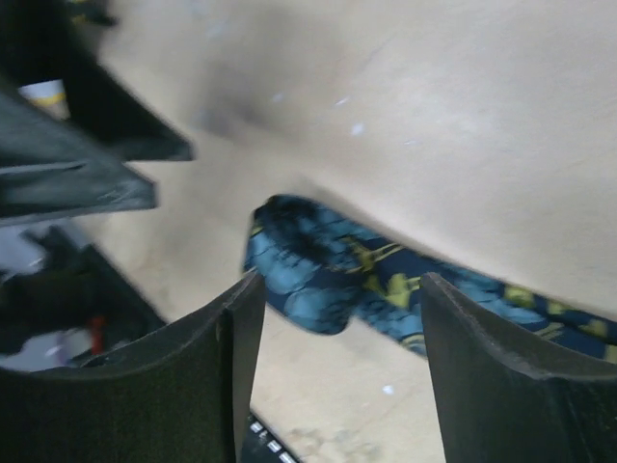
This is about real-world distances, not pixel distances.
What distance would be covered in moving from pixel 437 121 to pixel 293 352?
18.6 centimetres

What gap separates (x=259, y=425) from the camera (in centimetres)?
32.8

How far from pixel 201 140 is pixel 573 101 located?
26.7 cm

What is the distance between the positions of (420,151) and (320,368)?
0.529 ft

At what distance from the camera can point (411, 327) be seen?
0.767 feet

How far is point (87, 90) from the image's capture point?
271 mm

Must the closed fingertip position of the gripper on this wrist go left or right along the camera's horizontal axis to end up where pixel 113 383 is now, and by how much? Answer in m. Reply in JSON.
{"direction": "left", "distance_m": 0.036}

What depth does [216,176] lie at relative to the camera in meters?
0.342

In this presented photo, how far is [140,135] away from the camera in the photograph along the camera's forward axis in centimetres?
28.3

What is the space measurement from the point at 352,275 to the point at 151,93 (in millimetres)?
271

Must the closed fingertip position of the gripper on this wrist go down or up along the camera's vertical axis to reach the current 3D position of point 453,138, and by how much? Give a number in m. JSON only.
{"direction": "up", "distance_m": 0.069}

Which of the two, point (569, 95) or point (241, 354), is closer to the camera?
point (241, 354)

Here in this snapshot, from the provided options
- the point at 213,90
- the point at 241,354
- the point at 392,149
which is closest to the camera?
the point at 241,354

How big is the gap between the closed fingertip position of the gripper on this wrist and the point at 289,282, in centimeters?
8.6

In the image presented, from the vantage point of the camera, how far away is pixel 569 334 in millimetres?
184

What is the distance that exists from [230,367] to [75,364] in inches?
18.31

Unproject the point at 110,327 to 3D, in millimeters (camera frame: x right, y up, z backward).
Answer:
(-198, -96, -435)

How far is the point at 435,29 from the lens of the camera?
22.7 centimetres

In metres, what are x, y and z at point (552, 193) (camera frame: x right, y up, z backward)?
(0.120, 0.019, -0.196)

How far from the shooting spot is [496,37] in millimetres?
208

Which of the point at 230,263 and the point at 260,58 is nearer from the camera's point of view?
the point at 260,58

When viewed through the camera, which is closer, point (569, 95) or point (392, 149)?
point (569, 95)

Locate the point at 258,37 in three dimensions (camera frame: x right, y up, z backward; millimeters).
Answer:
(-35, 139, -306)

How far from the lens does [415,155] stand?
0.239 m

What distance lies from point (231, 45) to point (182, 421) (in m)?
0.304

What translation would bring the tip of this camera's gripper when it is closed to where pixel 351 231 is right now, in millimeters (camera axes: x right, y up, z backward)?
(15, 17, -111)

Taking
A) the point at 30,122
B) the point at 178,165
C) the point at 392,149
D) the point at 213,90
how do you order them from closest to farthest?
the point at 30,122
the point at 392,149
the point at 213,90
the point at 178,165
